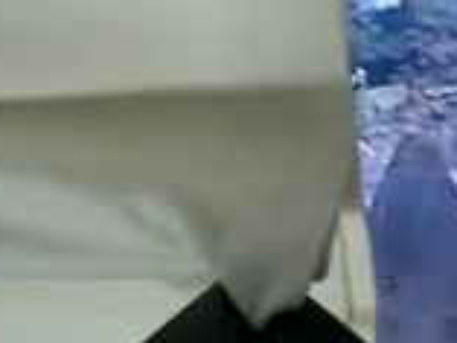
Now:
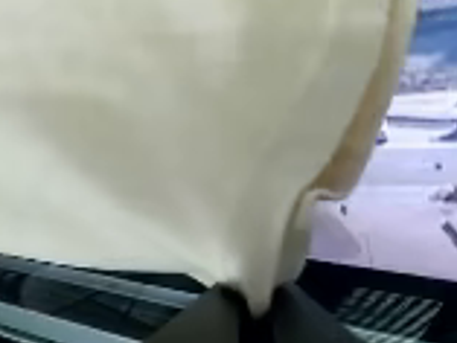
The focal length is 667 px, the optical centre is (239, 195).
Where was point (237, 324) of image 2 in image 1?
on the gripper
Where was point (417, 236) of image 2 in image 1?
out of view
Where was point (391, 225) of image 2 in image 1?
out of view
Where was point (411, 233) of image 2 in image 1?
out of view
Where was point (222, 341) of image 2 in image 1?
on the gripper
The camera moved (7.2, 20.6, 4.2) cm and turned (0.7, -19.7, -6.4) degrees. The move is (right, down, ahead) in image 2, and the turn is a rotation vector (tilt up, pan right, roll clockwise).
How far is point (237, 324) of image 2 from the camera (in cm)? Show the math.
Same point in image 1: it moves with the camera, so can't triangulate
Estimated depth ≈ 13.1 cm
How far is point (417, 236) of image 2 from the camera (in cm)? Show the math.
Same point in image 1: out of view, so can't triangulate
Estimated depth ≈ 27.5 cm
